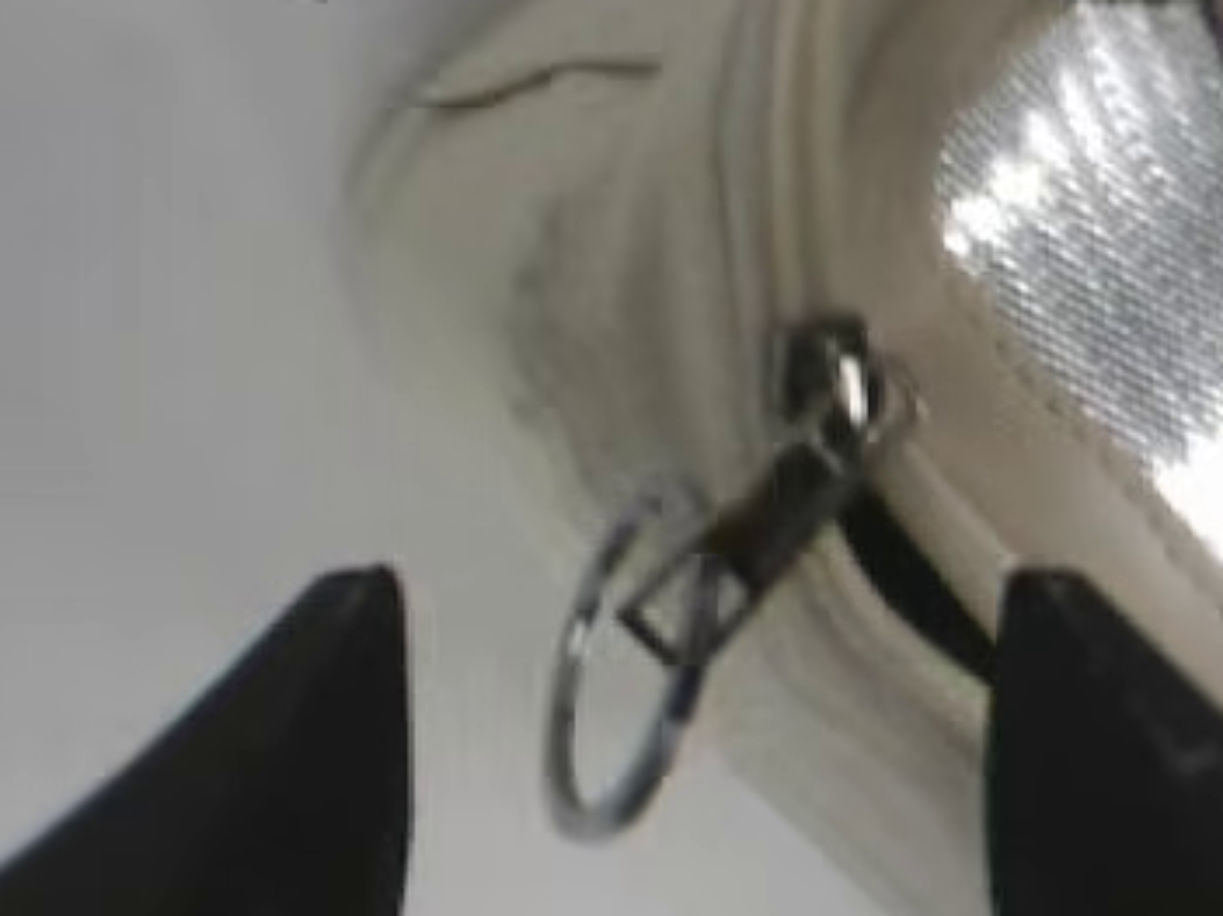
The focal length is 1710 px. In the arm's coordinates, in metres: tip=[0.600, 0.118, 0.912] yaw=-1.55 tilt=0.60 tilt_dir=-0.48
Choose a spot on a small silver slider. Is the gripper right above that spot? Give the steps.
Small silver slider: at (831, 398)
Going straight down, the gripper lands at: (384, 589)
Gap right in the picture: about 0.009 m
Gap up in the picture: about 0.023 m
Picture right, in the arm's axes = (cos(yaw), sin(yaw)) = (cos(-1.55), sin(-1.55)) = (0.021, -1.000)
Picture up, in the arm's axes = (-sin(yaw), cos(yaw)) = (1.000, 0.021)
Move = gap right * picture right + gap up * picture up = 0.009 * (0.021, -1.000) + 0.023 * (1.000, 0.021) = (0.023, -0.009) m
New position = tip + move = (0.600, 0.118) + (0.023, -0.009) = (0.623, 0.109) m
Distance to move = sqrt(0.023^2 + (-0.009)^2) = 0.025 m
Lined up (within 0.02 m)? 0.025 >= 0.02, so no
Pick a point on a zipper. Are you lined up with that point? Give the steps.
Zipper: at (771, 189)
Going straight down, the gripper lands at: (384, 589)
Gap right in the picture: about 0.006 m
Gap up in the picture: about 0.038 m
Picture right, in the arm's axes = (cos(yaw), sin(yaw)) = (cos(-1.55), sin(-1.55)) = (0.021, -1.000)
Picture up, in the arm's axes = (-sin(yaw), cos(yaw)) = (1.000, 0.021)
Move = gap right * picture right + gap up * picture up = 0.006 * (0.021, -1.000) + 0.038 * (1.000, 0.021) = (0.038, -0.005) m
New position = tip + move = (0.600, 0.118) + (0.038, -0.005) = (0.638, 0.113) m
Distance to move = sqrt(0.038^2 + (-0.005)^2) = 0.038 m
Lined up (within 0.02 m)? 0.038 >= 0.02, so no
